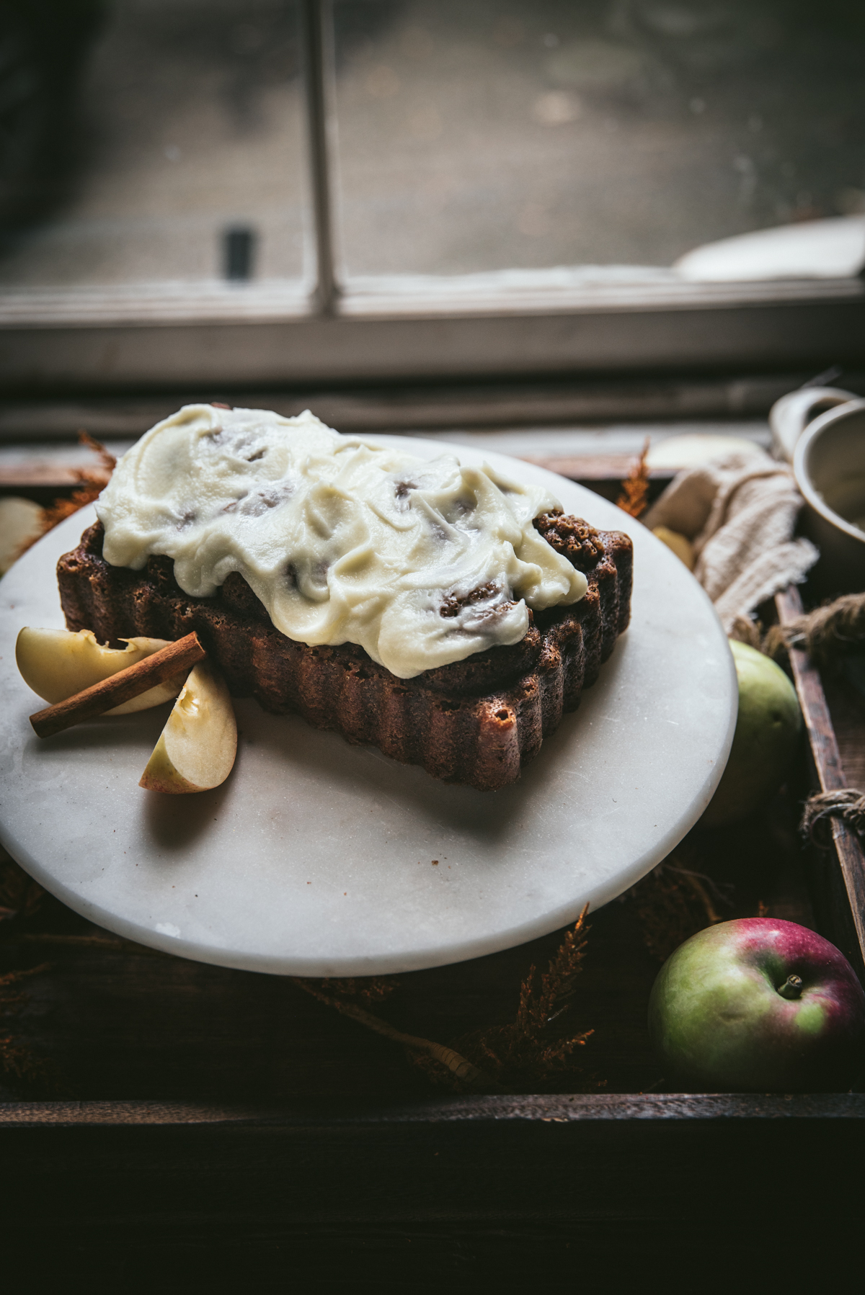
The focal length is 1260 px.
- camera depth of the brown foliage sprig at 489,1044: 0.46 m.
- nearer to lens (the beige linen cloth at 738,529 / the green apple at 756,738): The green apple.
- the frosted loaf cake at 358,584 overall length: 0.21 m.
